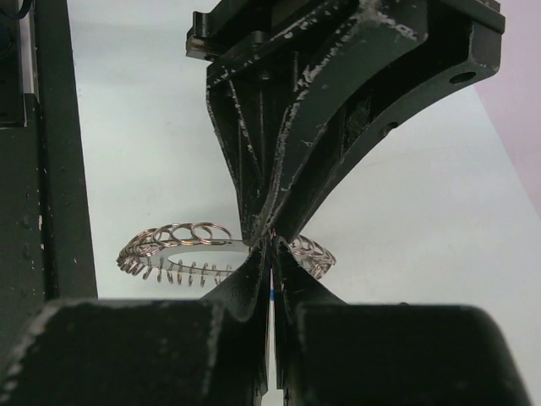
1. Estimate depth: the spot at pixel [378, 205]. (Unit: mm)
The depth is 469 millimeters.
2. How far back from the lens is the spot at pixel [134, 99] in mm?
Somewhere near 400 millimeters.
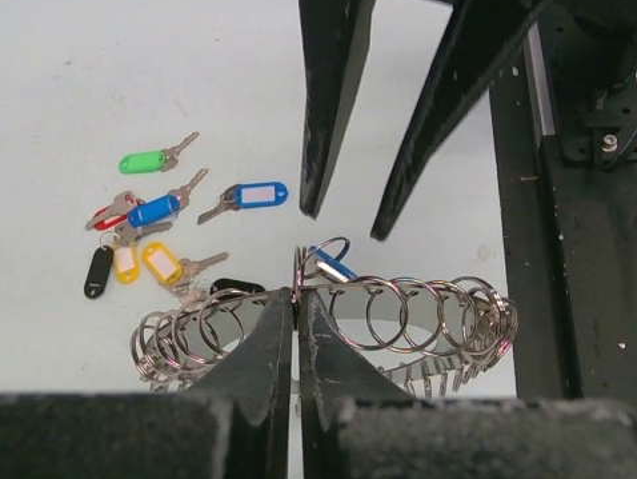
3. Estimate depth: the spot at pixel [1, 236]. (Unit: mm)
The depth is 492 millimeters.
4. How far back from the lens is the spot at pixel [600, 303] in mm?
Somewhere near 381 millimeters.
